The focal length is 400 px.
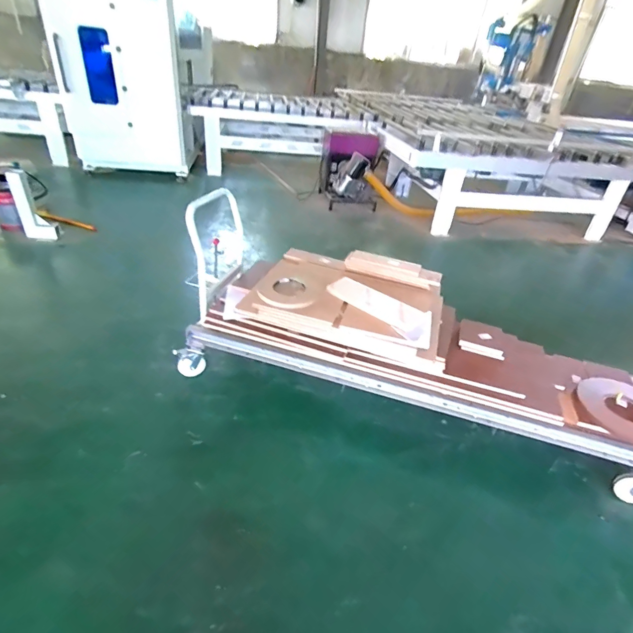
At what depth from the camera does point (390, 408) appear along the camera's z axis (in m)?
2.219

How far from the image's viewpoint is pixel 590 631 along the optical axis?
4.552ft

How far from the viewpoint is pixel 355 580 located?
1407 millimetres

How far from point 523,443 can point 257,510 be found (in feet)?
4.811

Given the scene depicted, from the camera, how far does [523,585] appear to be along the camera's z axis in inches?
55.60

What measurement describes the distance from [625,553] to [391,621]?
3.399 feet

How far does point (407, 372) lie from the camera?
1808 millimetres

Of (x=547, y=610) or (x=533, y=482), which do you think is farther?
(x=533, y=482)

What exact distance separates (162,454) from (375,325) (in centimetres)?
116.4

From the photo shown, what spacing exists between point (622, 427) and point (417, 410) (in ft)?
3.014

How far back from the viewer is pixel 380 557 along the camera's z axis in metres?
1.473

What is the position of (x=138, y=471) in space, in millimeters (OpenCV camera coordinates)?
(-785, 680, 1742)

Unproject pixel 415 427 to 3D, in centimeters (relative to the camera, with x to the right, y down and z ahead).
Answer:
(53.4, 59.8, 212.9)

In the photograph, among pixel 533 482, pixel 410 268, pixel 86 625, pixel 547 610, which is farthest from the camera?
pixel 410 268

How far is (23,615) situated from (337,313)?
1.517 metres

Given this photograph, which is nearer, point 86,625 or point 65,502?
point 86,625

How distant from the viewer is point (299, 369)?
1953mm

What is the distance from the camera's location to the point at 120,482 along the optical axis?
1693 mm

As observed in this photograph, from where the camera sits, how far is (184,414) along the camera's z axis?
213.8cm

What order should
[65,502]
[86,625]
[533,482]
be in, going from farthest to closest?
[533,482]
[65,502]
[86,625]

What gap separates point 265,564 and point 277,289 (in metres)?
1.143

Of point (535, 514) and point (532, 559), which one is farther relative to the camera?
point (535, 514)

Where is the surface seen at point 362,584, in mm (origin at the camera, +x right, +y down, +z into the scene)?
(160, 946, 1395)
